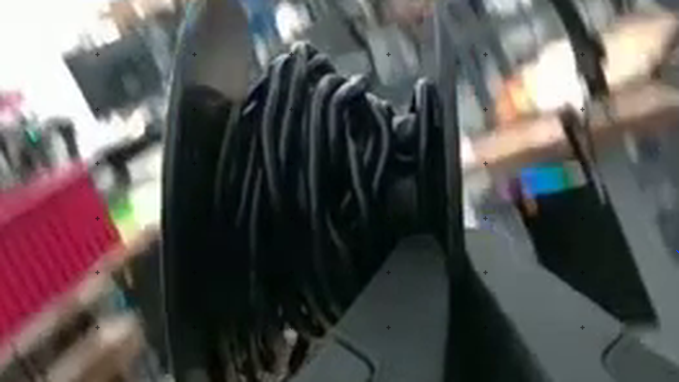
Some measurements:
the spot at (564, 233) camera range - 2.49 metres
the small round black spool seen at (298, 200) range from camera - 0.12 metres
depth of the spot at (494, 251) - 0.10 metres
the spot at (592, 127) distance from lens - 2.08 metres
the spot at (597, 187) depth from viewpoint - 2.35 metres
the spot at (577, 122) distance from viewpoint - 2.12 metres
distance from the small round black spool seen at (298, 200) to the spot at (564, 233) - 2.48 metres
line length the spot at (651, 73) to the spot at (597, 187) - 0.36 metres
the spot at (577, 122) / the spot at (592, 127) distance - 0.05 metres
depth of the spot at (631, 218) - 2.33 metres
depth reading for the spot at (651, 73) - 2.18 metres
